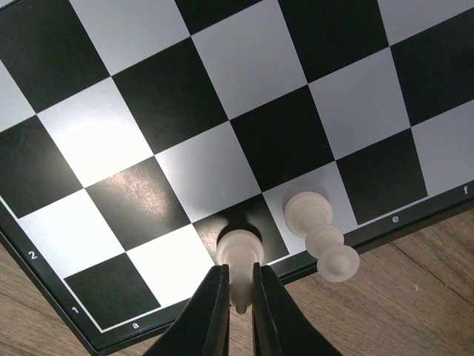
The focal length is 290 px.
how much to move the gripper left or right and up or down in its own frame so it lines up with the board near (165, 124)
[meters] Move 0.028 m left and 0.044 m up.
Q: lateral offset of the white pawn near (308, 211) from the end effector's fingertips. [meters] 0.025 m right or so.
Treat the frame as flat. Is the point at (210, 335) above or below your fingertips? In the frame, the point at (210, 335) is below the fingertips.
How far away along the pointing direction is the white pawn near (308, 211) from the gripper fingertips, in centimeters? Still 2.0 cm.
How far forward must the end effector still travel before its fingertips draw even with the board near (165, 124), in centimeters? About 3.2 cm along the axis.
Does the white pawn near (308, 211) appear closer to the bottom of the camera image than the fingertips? No.
